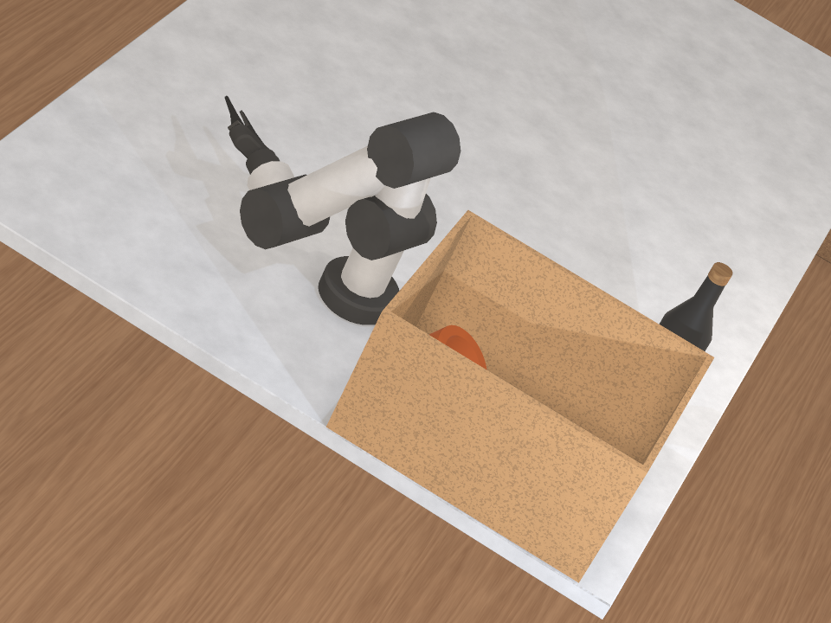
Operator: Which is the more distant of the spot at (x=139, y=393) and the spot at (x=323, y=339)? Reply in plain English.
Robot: The spot at (x=139, y=393), I'd say.
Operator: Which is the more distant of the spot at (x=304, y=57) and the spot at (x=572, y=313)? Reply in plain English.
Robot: The spot at (x=304, y=57), I'd say.
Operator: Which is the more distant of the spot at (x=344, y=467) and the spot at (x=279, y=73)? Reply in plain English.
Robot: The spot at (x=344, y=467), I'd say.
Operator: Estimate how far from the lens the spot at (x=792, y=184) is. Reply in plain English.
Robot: I'd estimate 397 cm.
